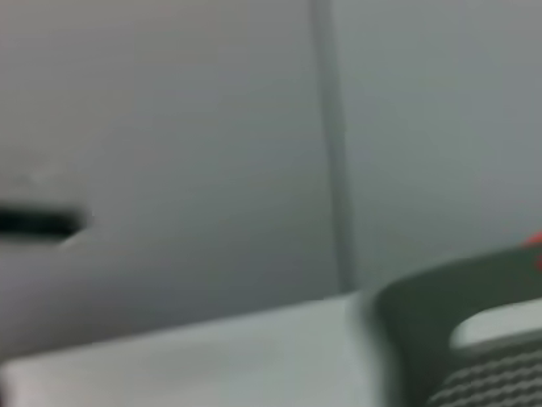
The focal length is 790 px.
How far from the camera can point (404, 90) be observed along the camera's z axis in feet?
2.518

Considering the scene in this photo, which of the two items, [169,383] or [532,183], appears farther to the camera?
[532,183]

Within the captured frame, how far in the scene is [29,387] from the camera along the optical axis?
660mm

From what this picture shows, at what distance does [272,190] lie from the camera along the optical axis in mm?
800

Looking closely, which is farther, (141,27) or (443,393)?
(141,27)

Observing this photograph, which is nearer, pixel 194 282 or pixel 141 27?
pixel 141 27

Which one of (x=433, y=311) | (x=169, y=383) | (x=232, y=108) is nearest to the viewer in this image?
(x=433, y=311)

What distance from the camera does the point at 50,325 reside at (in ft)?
2.755

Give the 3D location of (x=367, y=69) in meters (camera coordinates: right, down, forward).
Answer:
(0.091, -0.126, 0.755)

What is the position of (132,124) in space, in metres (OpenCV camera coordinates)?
(-0.129, -0.073, 0.754)

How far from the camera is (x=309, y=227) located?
823mm

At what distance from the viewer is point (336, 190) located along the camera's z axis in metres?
0.806

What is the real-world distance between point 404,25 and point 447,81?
0.235ft

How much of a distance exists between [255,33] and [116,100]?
0.462ft

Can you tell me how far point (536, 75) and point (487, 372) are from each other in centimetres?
40.6

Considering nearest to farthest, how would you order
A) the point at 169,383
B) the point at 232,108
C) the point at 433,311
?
the point at 433,311 → the point at 169,383 → the point at 232,108

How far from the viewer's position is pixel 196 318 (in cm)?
85.5

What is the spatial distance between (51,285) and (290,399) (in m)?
0.323

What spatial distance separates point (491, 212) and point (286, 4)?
0.309 m

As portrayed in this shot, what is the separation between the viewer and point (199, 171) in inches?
30.81

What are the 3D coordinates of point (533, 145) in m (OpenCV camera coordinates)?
(0.267, -0.059, 0.806)

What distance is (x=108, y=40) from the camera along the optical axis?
717mm

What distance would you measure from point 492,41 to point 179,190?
1.088ft
